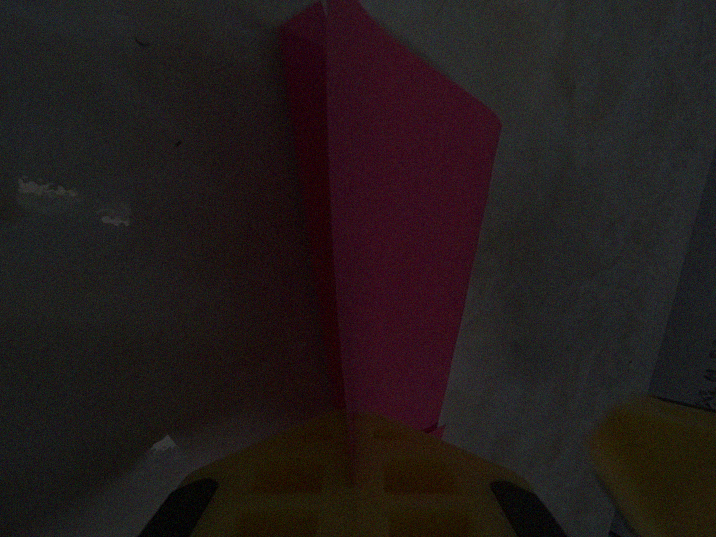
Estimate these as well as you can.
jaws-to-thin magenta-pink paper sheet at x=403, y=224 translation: Right: 0.014 m, up: 0.029 m, forward: 0.051 m.
